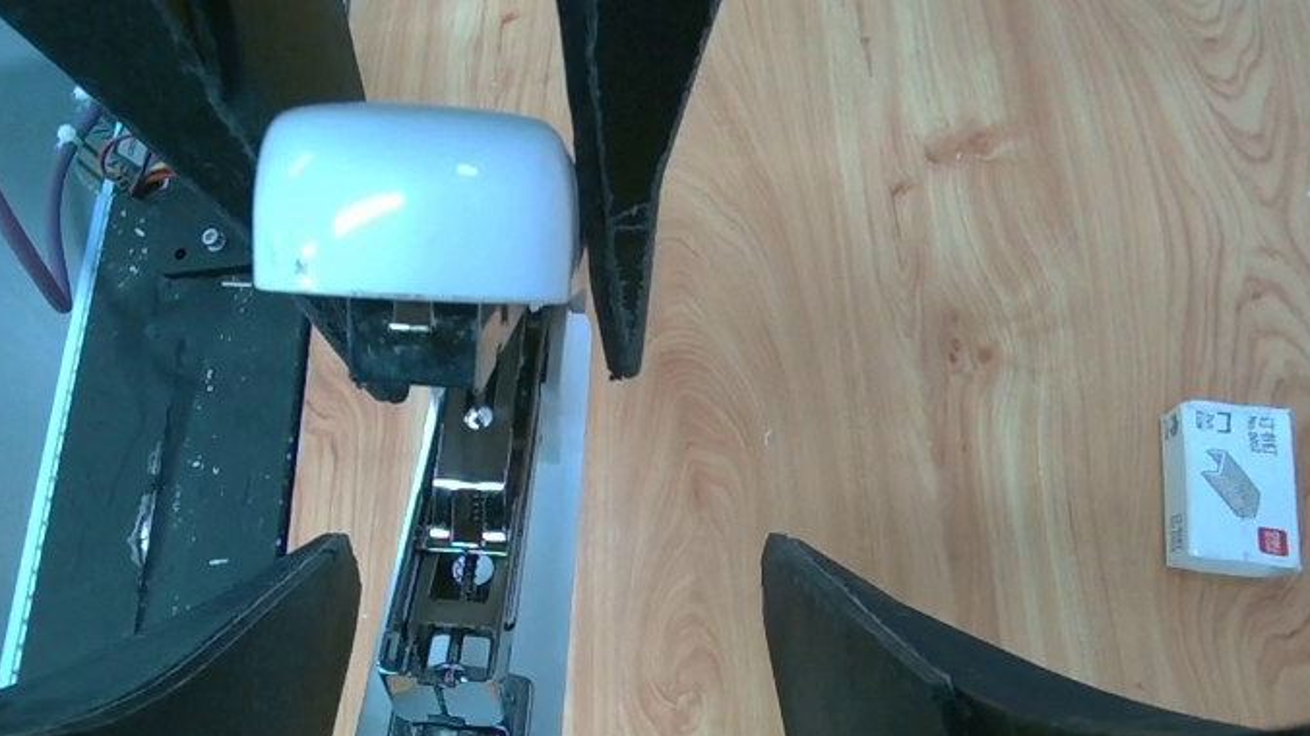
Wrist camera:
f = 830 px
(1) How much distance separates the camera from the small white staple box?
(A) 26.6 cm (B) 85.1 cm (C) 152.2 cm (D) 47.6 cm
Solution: A
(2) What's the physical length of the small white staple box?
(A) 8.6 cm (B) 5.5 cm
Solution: B
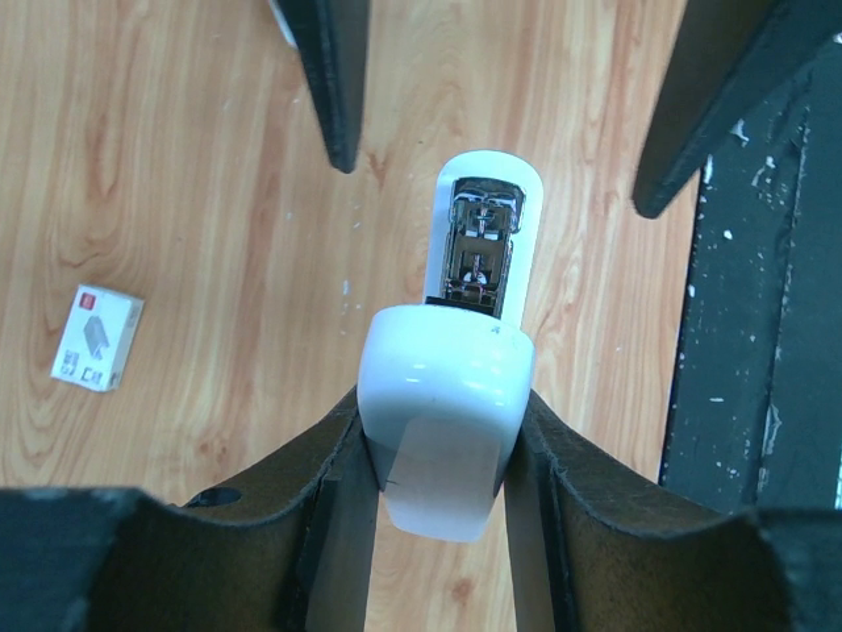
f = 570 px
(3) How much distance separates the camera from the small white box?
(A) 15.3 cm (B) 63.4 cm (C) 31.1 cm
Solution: C
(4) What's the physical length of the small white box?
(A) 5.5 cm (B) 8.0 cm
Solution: A
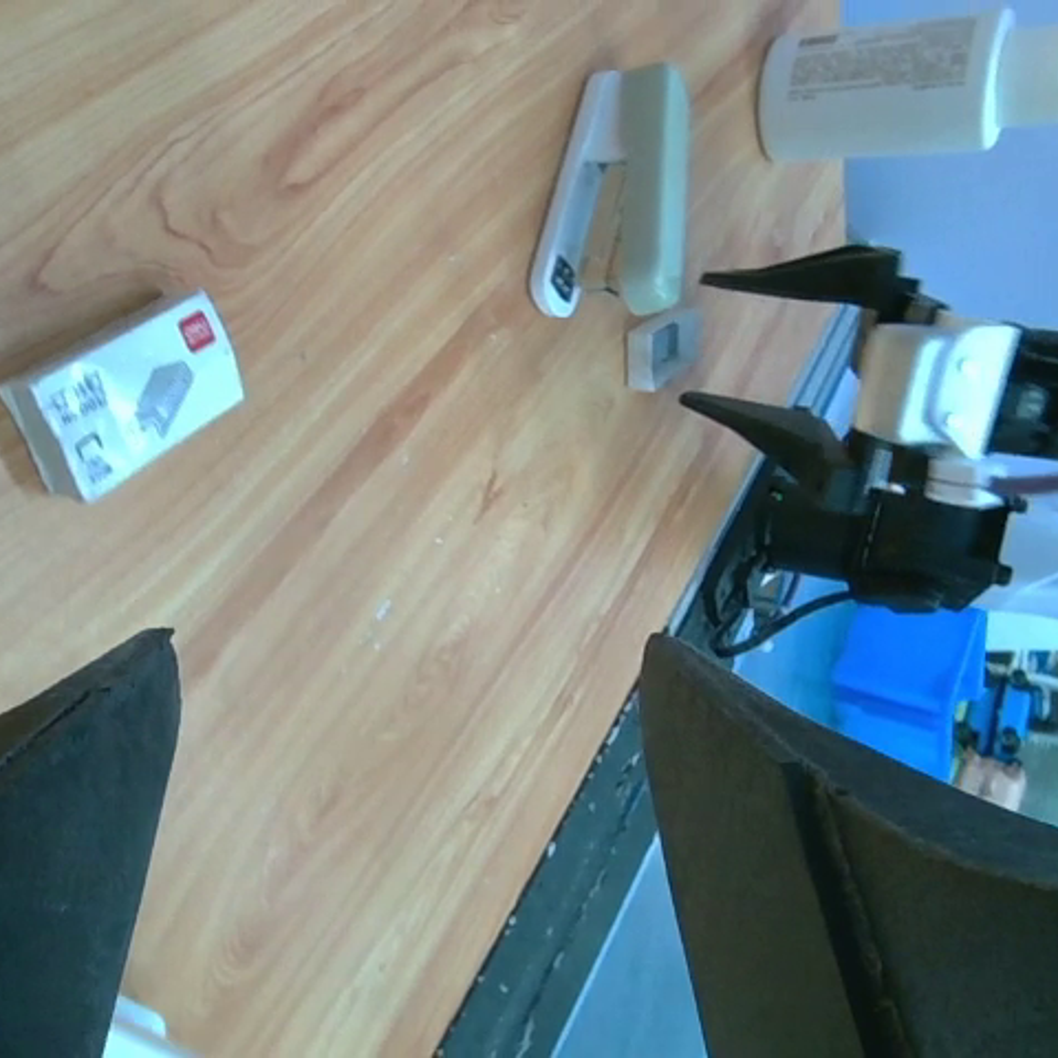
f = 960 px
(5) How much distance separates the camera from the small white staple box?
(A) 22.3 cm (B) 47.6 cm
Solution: A
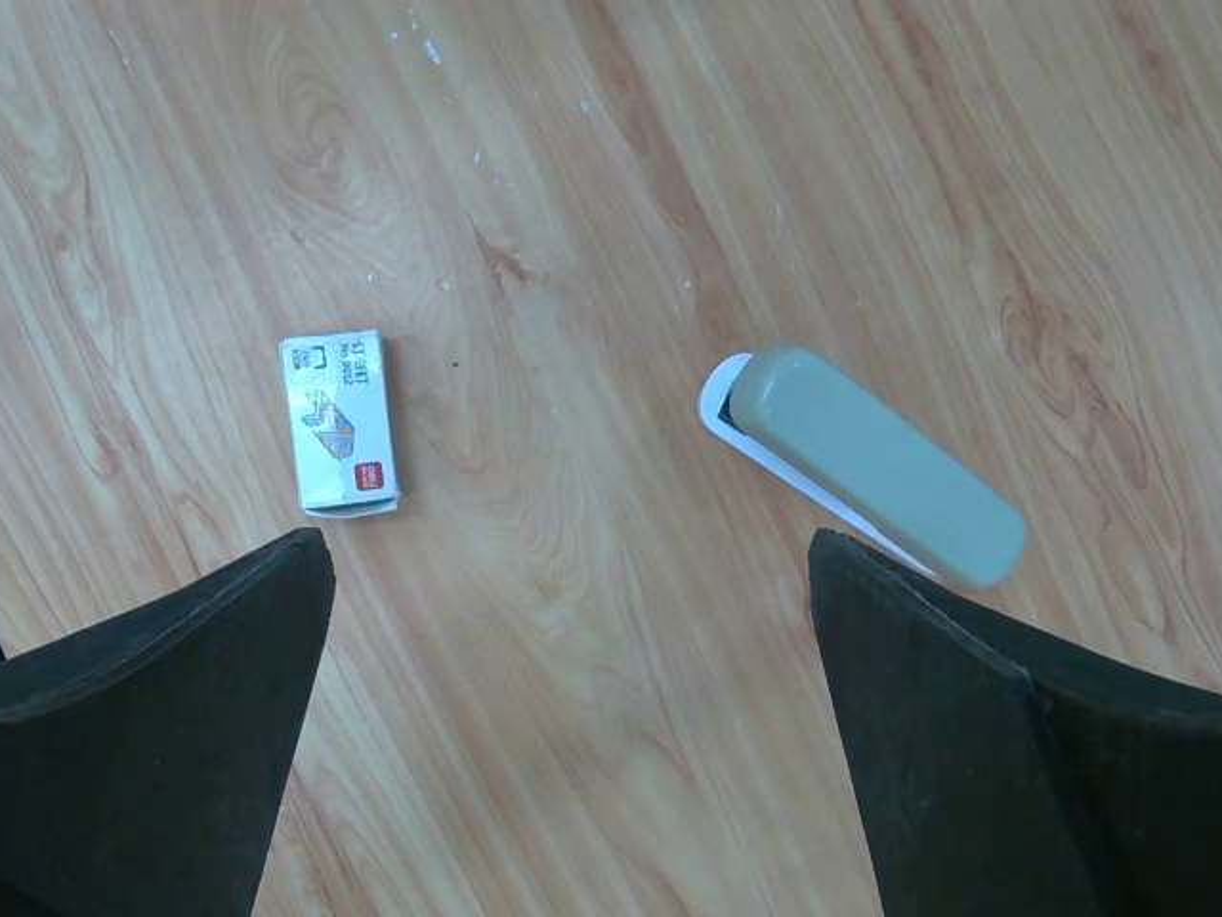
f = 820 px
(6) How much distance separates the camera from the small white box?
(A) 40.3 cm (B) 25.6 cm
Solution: B
